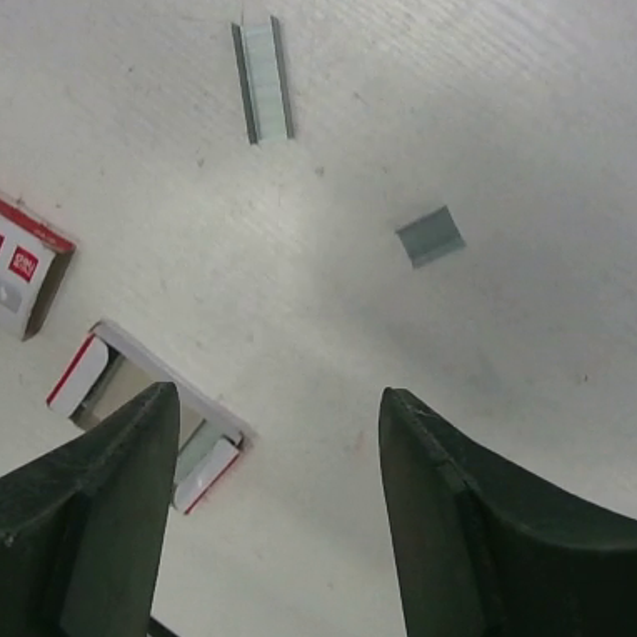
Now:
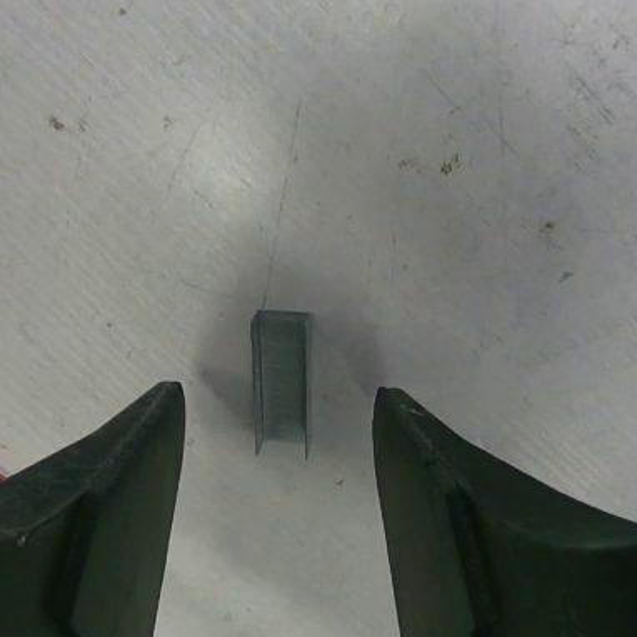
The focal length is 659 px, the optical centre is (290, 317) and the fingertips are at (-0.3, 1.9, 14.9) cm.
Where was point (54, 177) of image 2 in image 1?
out of view
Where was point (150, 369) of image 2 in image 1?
[164, 101]
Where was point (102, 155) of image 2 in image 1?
out of view
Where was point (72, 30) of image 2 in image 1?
out of view
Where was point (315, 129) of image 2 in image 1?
out of view
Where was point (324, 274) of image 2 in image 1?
out of view
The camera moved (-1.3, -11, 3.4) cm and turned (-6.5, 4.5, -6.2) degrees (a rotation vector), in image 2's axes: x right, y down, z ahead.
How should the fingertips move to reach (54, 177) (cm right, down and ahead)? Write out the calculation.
Match in image 1: out of view, so can't triangulate
Estimated depth ~ 14.8 cm
Right of the camera = (x - centre x) * depth / focal length = (54 - 290) * 14.8 / 659 = -5.3 cm
Down from the camera = (y - centre y) * depth / focal length = (177 - 317) * 14.8 / 659 = -3.1 cm
Offset = (right, down, depth) - fingertips = (-5.3, -3.1, 14.8) - (-0.3, 1.9, 14.9) = (-5.0, -5.0, -0.1) cm
Between the fingers? no
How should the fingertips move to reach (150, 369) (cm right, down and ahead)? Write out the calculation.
Match in image 1: (164, 101)
Lens distortion: small
Corrected for the turn = (164, 101) rotated by (6.5, -4.5, 6.2) degrees = (132, -6)
Parallax in y = -6 - 369 = -375 px
Pixels from centre = -6 - 317 = -323 px
Depth = (focal length * move down - pixels from centre * move ahead) / parallax = (659 * (-11) - (-323) * 3.4) / (-375) = (-7249 - (-1098.2)) / (-375) = -6150.8 / (-375) = 16.4 cm
Right of the camera = (x - centre x) * depth / focal length = (150 - 290) * 16.4 / 659 = -3.5 cm
Down from the camera = (y - centre y) * depth / focal length = (369 - 317) * 16.4 / 659 = 1.3 cm
Offset = (right, down, depth) - fingertips = (-3.5, 1.3, 16.4) - (-0.3, 1.9, 14.9) = (-3.2, -0.6, 1.5) cm
Between the fingers? maybe
